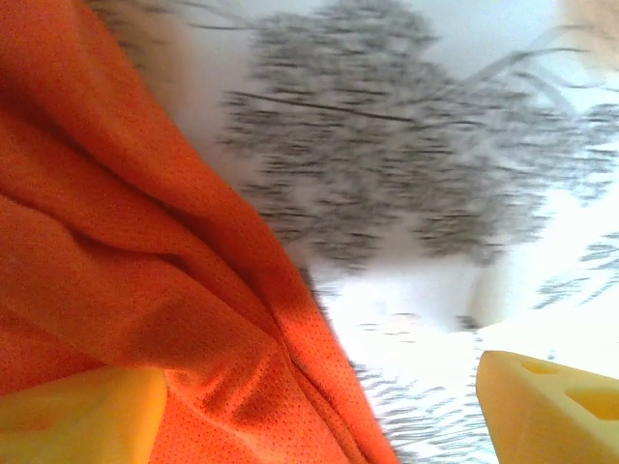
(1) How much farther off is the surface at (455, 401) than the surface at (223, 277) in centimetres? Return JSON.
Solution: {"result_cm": 2.9}
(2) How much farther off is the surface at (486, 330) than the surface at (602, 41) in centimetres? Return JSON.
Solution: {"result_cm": 3.2}
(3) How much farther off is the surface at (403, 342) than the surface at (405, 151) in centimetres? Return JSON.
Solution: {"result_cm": 2.4}
